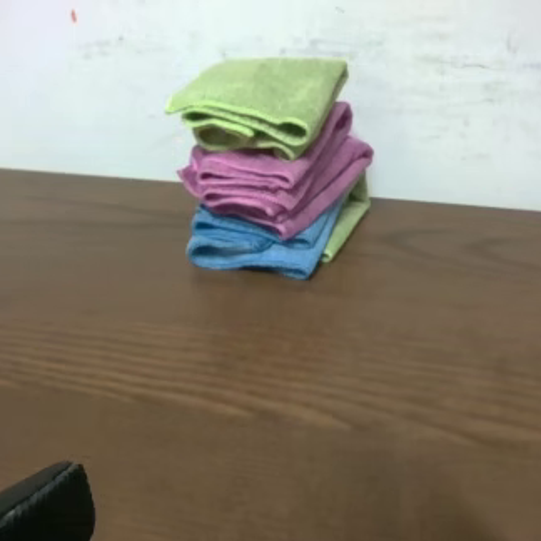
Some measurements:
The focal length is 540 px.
Operator: Compute the up-down displacement of the green cloth at (256,102) from the gripper's pointing axis in the gripper's frame.
Options: 2.6 centimetres down | 2.6 centimetres up
Robot: 2.6 centimetres up
Operator: How far apart are the fingertips and the blue cloth at (229,244)?
Options: 38.6 centimetres | 54.4 centimetres
Robot: 38.6 centimetres
Operator: If you want to line up with the purple cloth at (252,186), is it a left or a right move?
Options: right | left
Robot: left
Operator: How far is the green cloth at (256,102) laterally from where the fingertips are?
Options: 6.1 centimetres to the left | 6.1 centimetres to the right
Robot: 6.1 centimetres to the left
